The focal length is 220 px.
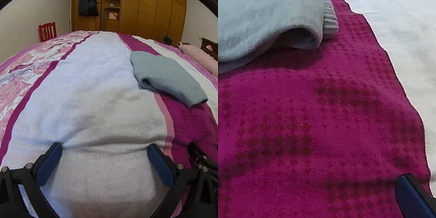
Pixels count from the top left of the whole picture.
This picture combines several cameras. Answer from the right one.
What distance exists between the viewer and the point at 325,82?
12.2cm

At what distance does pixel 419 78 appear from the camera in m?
0.146

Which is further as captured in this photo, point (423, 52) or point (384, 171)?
point (423, 52)

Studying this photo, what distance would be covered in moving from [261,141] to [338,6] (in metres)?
0.169

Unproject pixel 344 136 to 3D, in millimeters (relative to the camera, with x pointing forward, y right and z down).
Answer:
(106, 9, 13)

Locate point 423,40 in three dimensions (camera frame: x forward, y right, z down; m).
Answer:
(0.185, 0.091, -0.063)

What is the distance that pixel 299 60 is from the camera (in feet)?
0.452

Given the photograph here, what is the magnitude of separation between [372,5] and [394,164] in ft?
0.623

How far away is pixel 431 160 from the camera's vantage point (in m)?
0.105

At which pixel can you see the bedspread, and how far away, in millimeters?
[276, 129], 101 millimeters

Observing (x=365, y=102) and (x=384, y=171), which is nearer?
(x=384, y=171)

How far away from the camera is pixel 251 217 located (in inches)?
3.01

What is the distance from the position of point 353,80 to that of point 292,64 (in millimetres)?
39

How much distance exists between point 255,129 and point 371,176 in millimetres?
58

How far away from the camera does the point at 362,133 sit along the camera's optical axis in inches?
4.24

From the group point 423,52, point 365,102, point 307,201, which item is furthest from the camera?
point 423,52

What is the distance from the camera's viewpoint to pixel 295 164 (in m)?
0.092

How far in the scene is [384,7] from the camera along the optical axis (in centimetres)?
22.6
